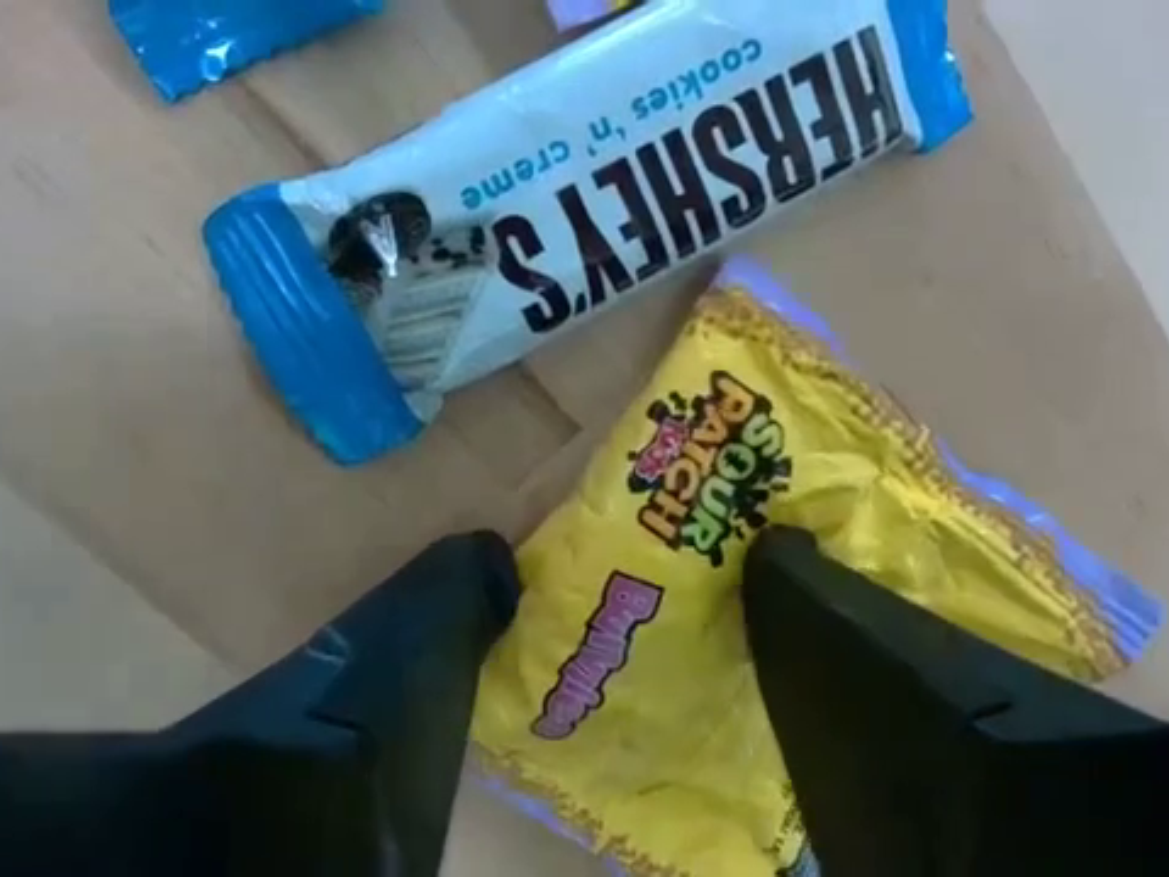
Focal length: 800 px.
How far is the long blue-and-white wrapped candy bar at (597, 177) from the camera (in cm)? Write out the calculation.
Real span ≈ 2.6 cm
Edge pixels: (540, 62), (649, 280)
Apparent span = sqrt((649 - 540)^2 + (280 - 62)^2) = 244 px
Distance from the camera = focal length * real span / apparent span = 800 * 2.6 / 244 = 8.5 cm
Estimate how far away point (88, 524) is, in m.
0.095
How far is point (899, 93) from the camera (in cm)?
9.1
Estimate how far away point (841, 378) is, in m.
0.101
